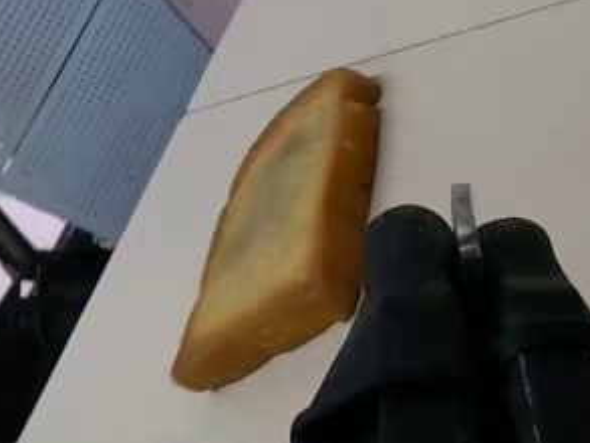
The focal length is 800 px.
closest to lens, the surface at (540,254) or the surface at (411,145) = The surface at (540,254).
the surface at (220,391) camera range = 356 millimetres.
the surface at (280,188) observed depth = 354 millimetres.
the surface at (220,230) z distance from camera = 398 millimetres.
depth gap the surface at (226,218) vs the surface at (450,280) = 317 millimetres.
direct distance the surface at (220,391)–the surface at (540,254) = 286 millimetres.
